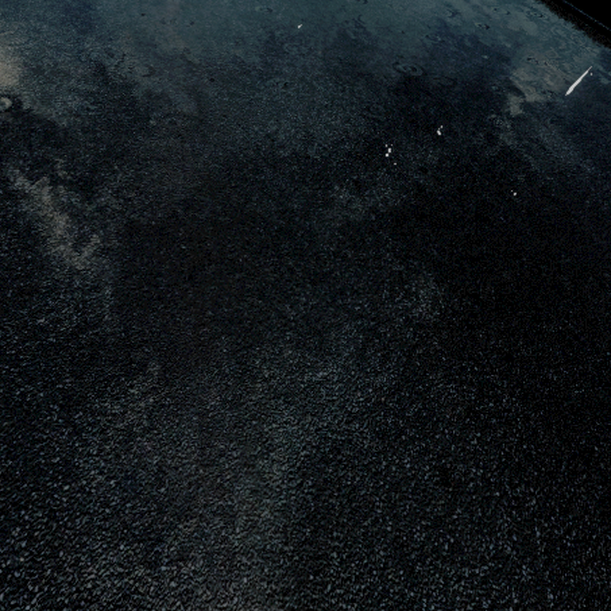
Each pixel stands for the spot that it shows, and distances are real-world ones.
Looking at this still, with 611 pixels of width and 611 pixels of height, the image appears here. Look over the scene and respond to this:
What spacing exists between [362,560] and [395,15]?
17.5ft

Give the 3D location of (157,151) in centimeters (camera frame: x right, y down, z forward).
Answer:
(-90, -94, 266)

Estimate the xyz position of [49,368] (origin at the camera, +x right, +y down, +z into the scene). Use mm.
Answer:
(-985, 244, 1713)

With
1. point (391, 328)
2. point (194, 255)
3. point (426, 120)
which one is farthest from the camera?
point (426, 120)

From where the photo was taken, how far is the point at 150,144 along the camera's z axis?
2695 mm

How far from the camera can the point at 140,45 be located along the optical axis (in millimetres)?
3533

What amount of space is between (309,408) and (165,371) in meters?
0.59

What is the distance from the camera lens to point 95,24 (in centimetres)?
367

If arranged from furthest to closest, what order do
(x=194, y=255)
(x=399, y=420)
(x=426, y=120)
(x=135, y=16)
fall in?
(x=135, y=16)
(x=426, y=120)
(x=194, y=255)
(x=399, y=420)

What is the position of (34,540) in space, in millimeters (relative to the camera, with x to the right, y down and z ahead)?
(-822, 714, 1363)

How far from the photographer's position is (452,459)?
1648 millimetres

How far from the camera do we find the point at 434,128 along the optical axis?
3248mm

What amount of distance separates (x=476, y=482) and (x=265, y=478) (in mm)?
789

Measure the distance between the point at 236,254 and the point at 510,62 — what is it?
3916 millimetres

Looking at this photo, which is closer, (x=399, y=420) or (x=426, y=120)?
(x=399, y=420)

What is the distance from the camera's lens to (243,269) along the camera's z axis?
2.14 metres

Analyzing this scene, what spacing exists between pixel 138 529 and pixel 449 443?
45.1 inches

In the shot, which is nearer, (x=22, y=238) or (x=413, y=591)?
(x=413, y=591)

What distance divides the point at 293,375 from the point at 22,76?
292cm

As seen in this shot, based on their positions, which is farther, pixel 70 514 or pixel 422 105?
pixel 422 105

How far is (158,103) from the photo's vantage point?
301 centimetres

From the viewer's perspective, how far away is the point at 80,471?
1.50 m

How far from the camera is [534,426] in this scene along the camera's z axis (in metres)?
1.77
